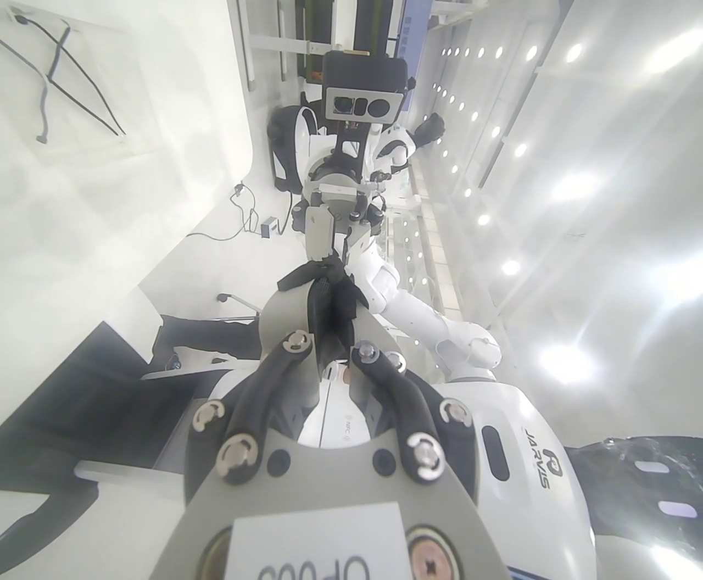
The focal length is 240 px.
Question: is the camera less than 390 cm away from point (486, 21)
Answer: no

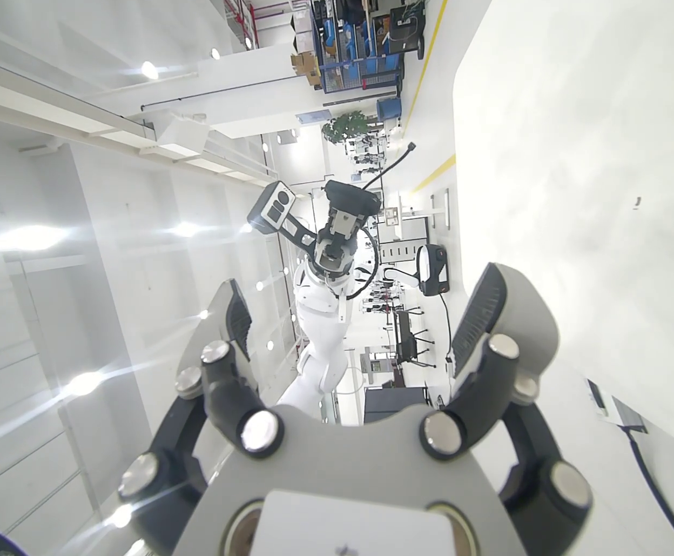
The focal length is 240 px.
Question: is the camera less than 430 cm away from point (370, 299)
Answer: no

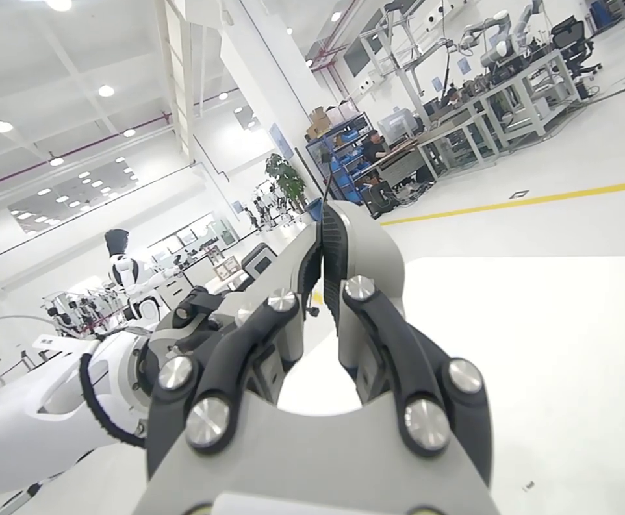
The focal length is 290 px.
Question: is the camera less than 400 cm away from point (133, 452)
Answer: yes

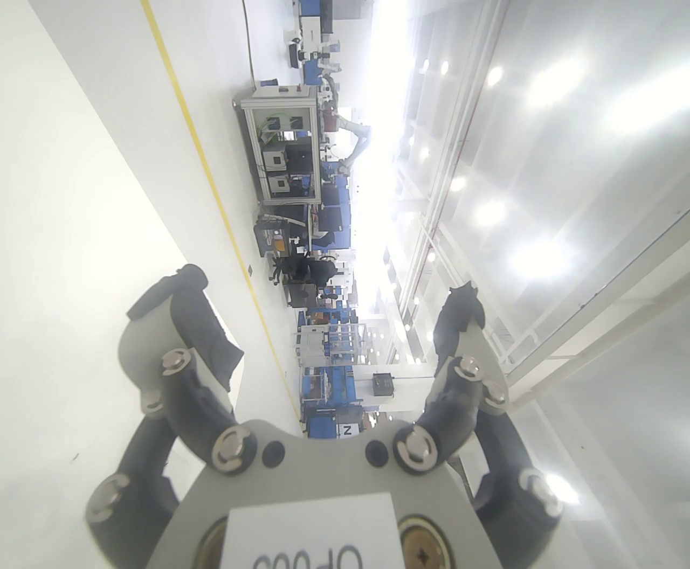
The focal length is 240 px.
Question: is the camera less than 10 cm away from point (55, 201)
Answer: no

